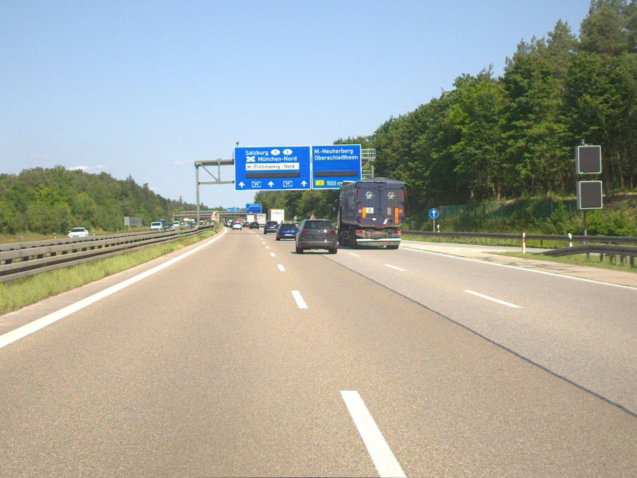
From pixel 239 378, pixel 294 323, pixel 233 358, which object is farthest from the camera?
pixel 294 323

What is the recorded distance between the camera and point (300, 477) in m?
8.11

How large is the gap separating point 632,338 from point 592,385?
5.06 m

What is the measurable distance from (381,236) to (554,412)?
61366 mm

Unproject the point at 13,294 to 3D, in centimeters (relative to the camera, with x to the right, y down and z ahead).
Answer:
(-506, 92, 2254)

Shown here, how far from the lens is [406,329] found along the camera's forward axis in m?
18.7

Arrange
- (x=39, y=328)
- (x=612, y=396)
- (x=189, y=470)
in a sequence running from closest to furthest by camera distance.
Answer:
(x=189, y=470) < (x=612, y=396) < (x=39, y=328)

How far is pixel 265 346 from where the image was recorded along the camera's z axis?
16.2 m

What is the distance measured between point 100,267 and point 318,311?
13026mm

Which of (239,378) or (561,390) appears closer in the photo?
(561,390)

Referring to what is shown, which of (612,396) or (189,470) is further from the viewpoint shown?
(612,396)

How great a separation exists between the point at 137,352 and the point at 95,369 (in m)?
1.68

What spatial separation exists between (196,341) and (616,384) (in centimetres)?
587

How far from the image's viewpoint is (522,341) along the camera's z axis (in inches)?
675

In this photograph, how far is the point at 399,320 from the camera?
67.3 feet

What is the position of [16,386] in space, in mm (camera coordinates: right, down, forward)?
(-2716, 1316, 12215)

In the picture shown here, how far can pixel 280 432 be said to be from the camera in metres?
9.77

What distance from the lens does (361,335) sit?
17650 millimetres

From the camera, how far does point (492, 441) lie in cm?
940

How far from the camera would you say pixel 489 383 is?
12.8 metres

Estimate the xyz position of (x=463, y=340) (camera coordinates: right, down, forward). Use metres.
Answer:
(1.82, 1.26, 17.14)

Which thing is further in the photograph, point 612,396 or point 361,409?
point 612,396

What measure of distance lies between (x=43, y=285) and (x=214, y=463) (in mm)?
17313
